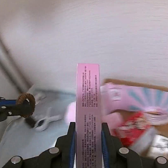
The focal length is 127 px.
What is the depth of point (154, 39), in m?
0.237
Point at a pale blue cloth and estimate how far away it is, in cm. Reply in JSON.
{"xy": [15, 139], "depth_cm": 43.8}
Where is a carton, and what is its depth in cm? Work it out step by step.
Position in the image: (88, 128)
Edges: (75, 130), (101, 129)
Size in the image = √((101 − 75)² + (130 − 129)²) = 26 px
Real size ≈ 2.2 cm
Distance from the camera = focal length × real size ÷ size in the image = 127 × 2.2 ÷ 26 = 10.7 cm
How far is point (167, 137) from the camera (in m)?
0.300
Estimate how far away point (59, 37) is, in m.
0.308
